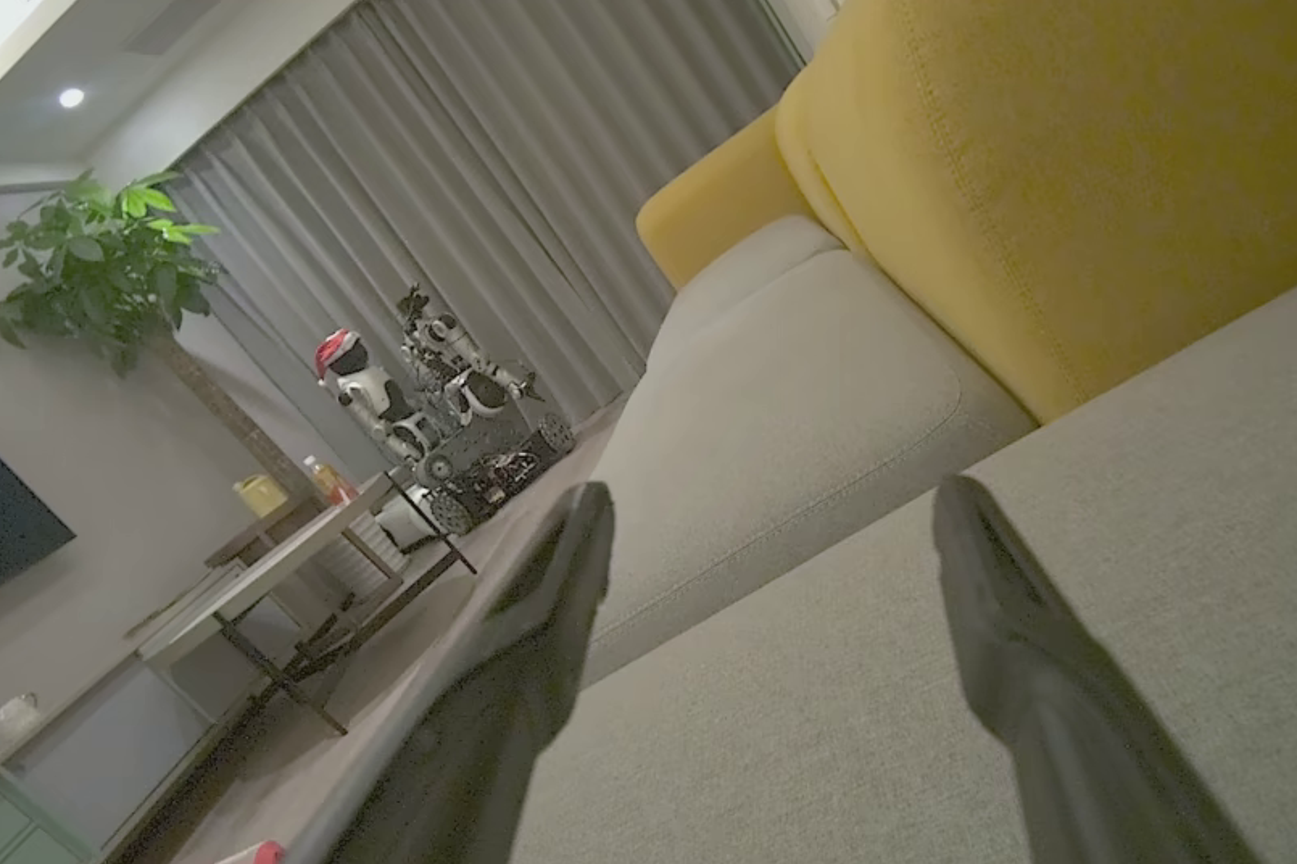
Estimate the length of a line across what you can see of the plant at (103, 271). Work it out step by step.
Real size ~ 77.1 cm
Edges: (8, 342), (180, 215)
Size in the image = sqrt((180 - 8)**2 + (342 - 215)**2) = 214 px
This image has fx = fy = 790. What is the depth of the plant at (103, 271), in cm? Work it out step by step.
Distance from the camera = focal length * real size / size in the image = 790 * 77.1 / 214 = 284.6 cm
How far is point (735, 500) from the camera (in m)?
0.730
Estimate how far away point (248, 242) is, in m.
3.733
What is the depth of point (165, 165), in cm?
358.3
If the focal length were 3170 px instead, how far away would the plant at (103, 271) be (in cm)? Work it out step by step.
Distance from the camera = focal length * real size / size in the image = 3170 * 77.1 / 214 = 1142.1 cm
